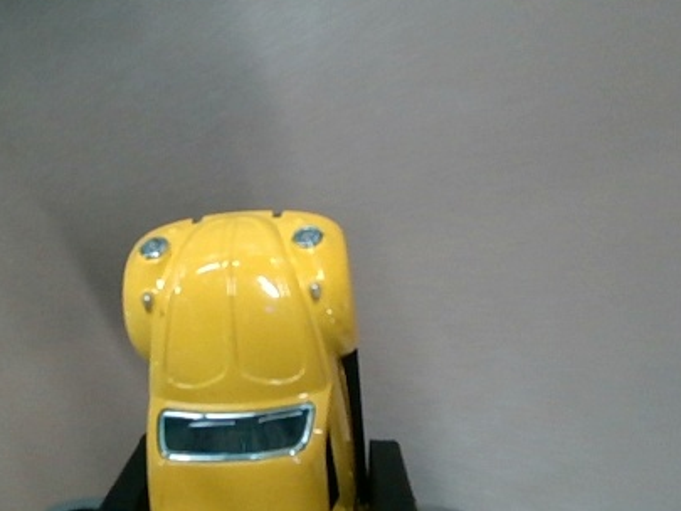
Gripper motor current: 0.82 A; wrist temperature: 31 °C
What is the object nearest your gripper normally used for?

Playing with or displaying

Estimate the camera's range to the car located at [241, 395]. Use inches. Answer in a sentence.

From where the picture was taken, the car located at [241, 395] is about 4.8 inches away.

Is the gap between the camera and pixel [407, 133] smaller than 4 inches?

No.

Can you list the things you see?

I see a yellow toy car, black parts that look like gripper fingers, and a plain grey surface.

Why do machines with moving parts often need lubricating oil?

Oil reduces friction and wear between the moving parts.

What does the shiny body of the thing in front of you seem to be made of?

Painted metal or glossy plastic

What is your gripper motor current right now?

My gripper motor current is 0.82 A.

